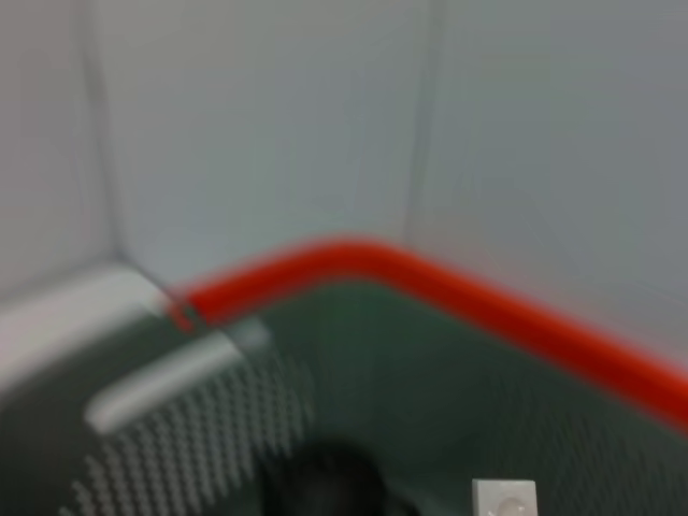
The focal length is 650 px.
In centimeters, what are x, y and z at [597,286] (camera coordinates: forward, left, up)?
(35.7, -13.4, -1.4)

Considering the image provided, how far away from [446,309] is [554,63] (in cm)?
15.1

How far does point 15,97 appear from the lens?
0.592m

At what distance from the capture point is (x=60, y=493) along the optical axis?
0.332m

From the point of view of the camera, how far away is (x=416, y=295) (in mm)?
409

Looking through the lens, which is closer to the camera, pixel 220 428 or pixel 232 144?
pixel 220 428

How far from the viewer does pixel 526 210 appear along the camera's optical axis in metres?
0.370

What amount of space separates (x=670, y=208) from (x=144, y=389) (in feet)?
0.934

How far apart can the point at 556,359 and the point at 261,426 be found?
0.642ft

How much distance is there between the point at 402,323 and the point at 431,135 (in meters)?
0.120

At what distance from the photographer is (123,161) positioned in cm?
68.6

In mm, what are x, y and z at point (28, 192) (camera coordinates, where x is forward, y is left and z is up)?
(638, 313, 65)

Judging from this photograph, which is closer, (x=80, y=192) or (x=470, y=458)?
(x=470, y=458)

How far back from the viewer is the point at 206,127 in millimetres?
579

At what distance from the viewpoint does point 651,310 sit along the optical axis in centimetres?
34.3

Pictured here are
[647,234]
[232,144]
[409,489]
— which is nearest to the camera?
[647,234]

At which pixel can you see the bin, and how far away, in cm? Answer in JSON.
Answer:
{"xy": [430, 376], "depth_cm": 42.1}

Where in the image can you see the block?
(504, 501)

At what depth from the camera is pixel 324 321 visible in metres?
0.426
